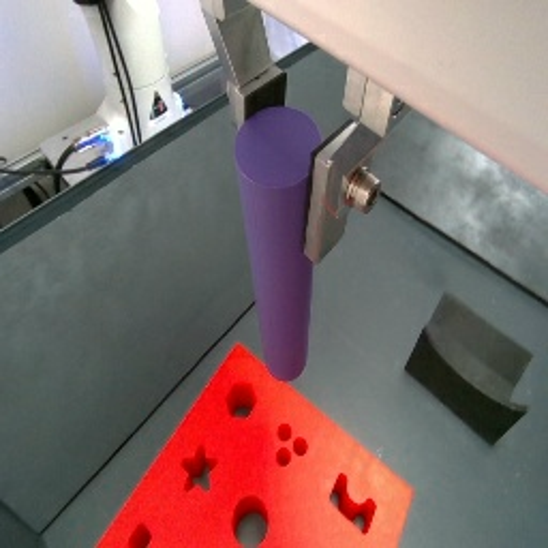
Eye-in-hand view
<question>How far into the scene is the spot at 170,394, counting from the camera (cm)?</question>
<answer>approx. 44.3 centimeters</answer>
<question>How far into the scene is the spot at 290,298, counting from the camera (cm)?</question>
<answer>approx. 17.1 centimeters</answer>
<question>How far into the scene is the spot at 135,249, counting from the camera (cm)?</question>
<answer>approx. 41.8 centimeters</answer>
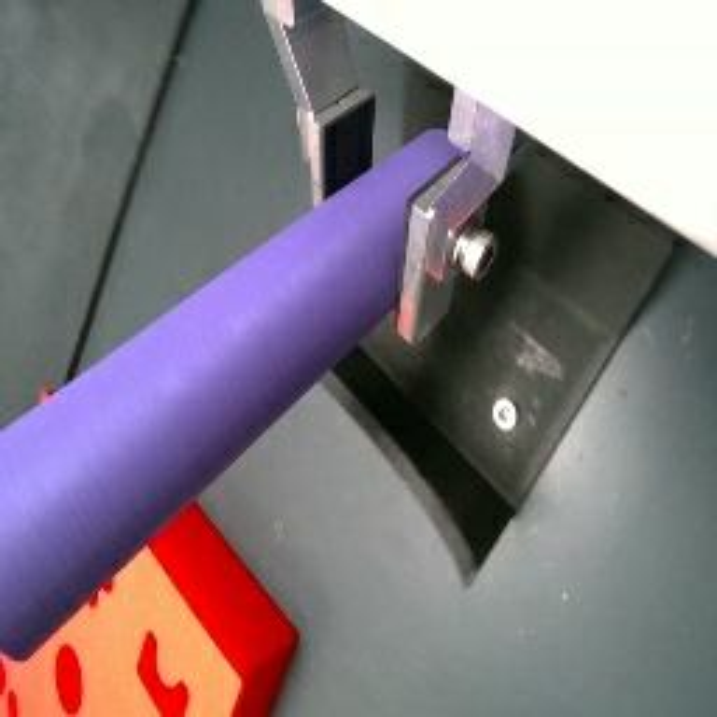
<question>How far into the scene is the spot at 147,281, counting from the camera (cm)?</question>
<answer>approx. 34.2 centimeters</answer>
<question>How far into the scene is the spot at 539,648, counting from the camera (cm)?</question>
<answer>approx. 19.8 centimeters</answer>
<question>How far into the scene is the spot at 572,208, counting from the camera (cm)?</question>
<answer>approx. 16.6 centimeters</answer>
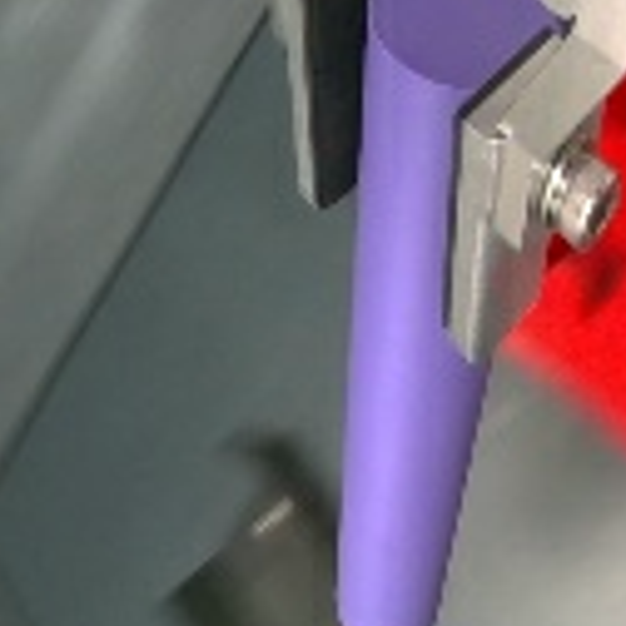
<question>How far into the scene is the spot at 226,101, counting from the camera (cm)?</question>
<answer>approx. 56.2 centimeters</answer>
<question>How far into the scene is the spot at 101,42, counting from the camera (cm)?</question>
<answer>approx. 54.0 centimeters</answer>
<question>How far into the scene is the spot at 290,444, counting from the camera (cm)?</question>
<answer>approx. 50.0 centimeters</answer>
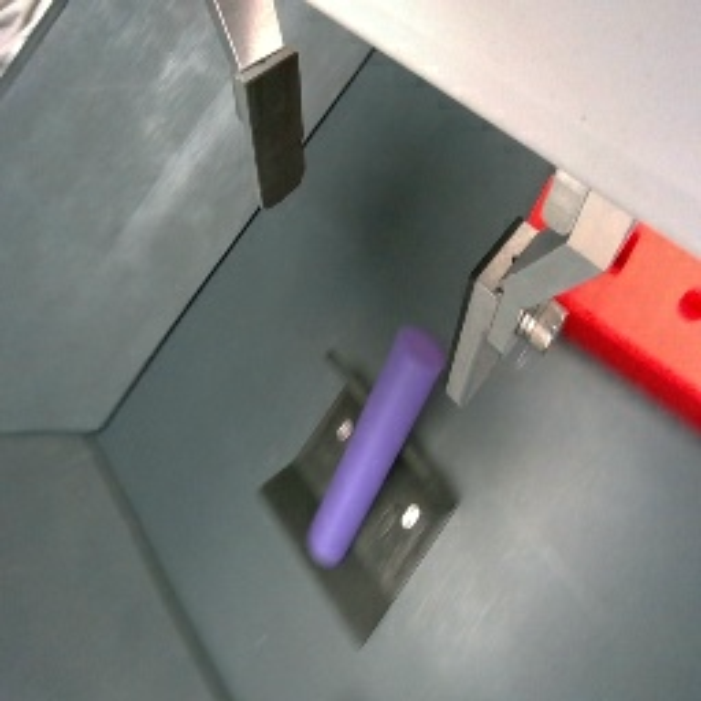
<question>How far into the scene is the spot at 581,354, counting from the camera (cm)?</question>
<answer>approx. 33.6 centimeters</answer>
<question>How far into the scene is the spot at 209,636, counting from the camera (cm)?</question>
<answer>approx. 37.6 centimeters</answer>
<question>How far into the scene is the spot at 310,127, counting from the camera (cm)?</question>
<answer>approx. 43.5 centimeters</answer>
